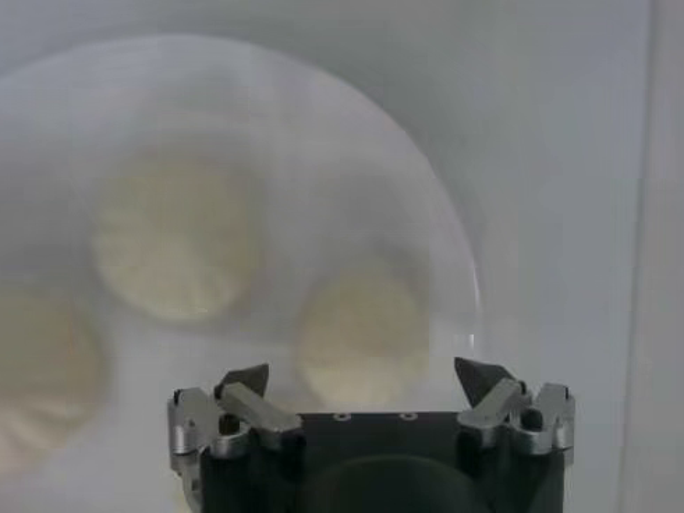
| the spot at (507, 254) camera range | 12.5 inches |
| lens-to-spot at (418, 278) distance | 11.2 inches |
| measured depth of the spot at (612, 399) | 14.1 inches |
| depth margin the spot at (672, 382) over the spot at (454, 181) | 3.1 inches |
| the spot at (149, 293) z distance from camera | 9.3 inches |
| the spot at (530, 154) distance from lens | 12.7 inches |
